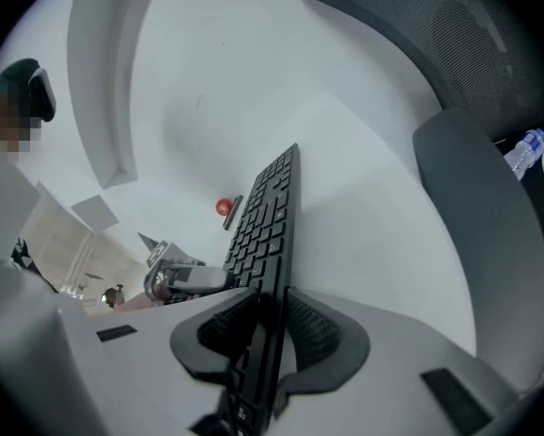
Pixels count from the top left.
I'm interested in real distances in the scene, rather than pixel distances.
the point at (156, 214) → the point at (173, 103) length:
617 millimetres
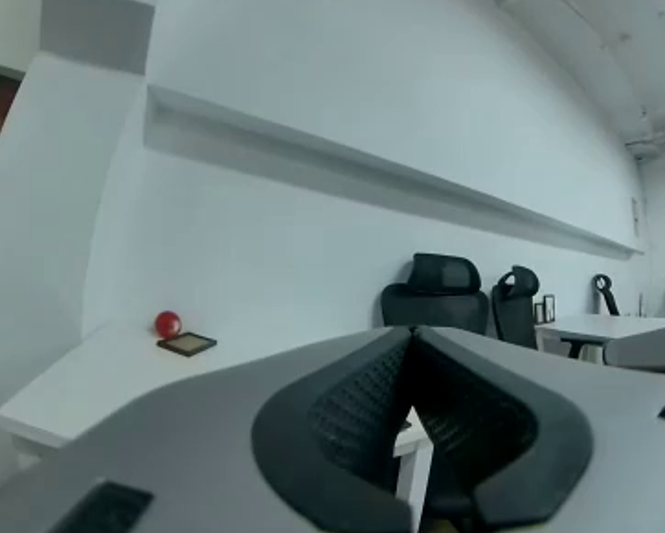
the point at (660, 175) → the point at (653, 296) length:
2212 millimetres
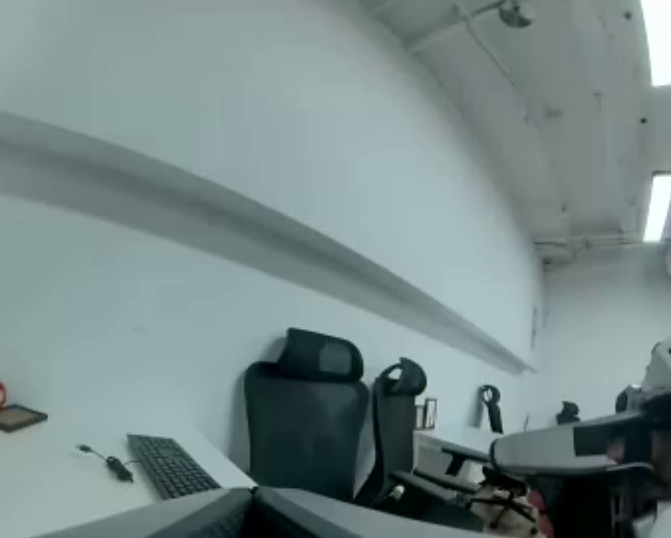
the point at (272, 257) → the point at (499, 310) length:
2363 millimetres
